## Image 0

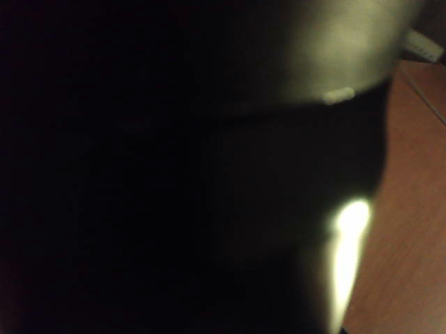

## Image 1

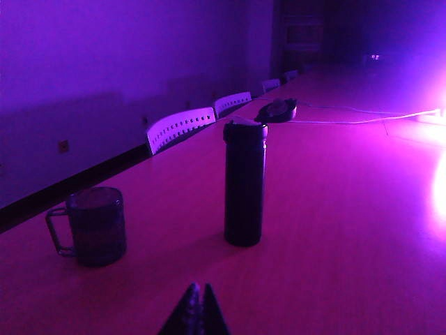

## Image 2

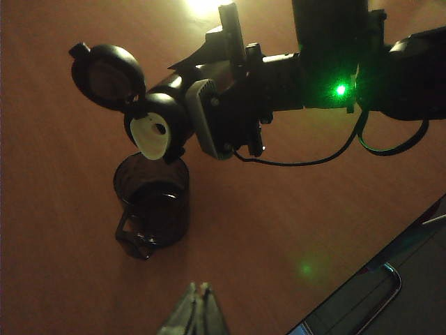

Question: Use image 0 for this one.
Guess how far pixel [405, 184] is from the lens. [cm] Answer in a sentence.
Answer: Pixel [405, 184] sits 53.5 cm from the camera.

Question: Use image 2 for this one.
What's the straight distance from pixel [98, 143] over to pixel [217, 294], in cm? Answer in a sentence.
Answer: The distance separating pixel [98, 143] and pixel [217, 294] is roughly 28.5 cm.

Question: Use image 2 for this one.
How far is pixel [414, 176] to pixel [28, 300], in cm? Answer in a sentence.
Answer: From pixel [414, 176] to pixel [28, 300] it is 52.9 cm.

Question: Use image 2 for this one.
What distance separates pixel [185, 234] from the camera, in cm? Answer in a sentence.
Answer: Pixel [185, 234] lies at roughly 39.5 cm from the camera.

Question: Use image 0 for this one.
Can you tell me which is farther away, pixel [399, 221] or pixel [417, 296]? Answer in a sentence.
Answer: In terms of distance to the camera, between pixel [399, 221] and pixel [417, 296] the larger belongs to pixel [399, 221].

